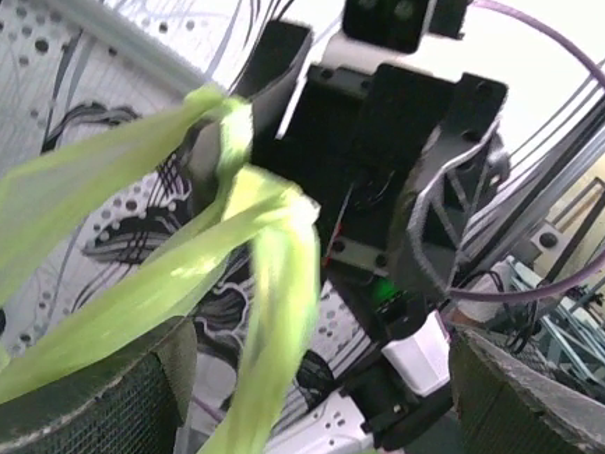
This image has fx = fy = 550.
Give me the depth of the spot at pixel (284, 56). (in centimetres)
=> Approximately 22.8cm.
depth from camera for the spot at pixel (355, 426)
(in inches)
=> It's roughly 21.1in from the lens.
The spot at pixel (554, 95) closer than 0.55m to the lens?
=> no
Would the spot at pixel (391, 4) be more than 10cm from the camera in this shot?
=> yes
